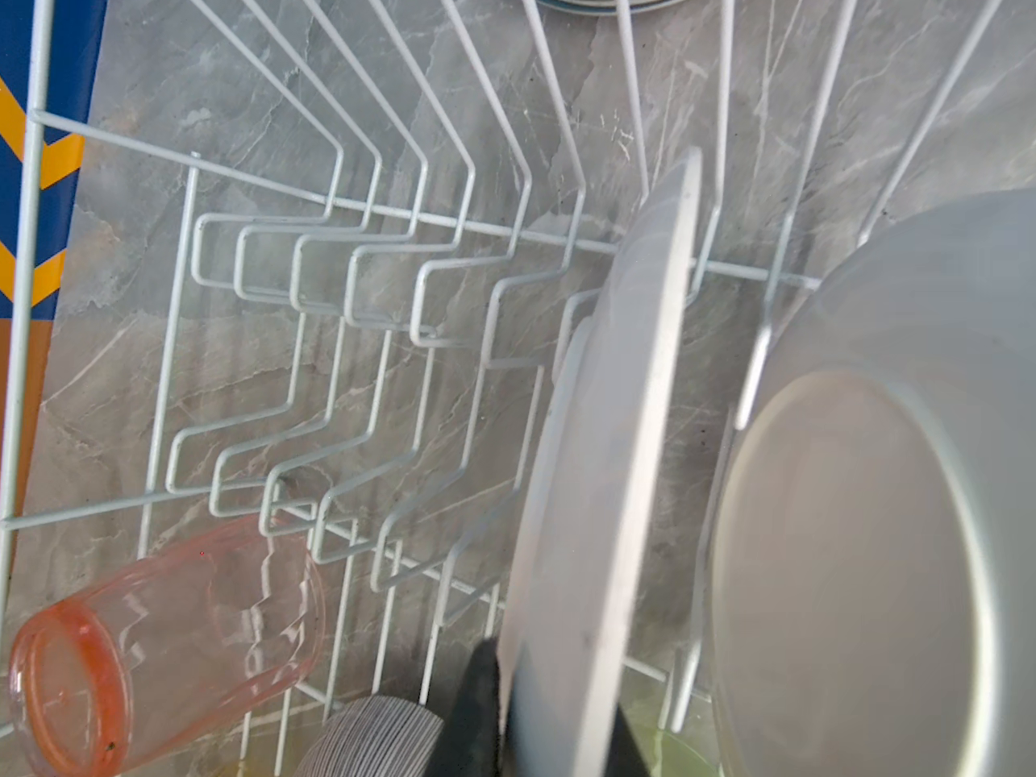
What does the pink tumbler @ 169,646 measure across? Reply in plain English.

The width of the pink tumbler @ 169,646 is 2.7 inches.

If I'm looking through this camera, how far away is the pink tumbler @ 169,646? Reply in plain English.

Measured from the camera, the pink tumbler @ 169,646 is 8.2 inches away.

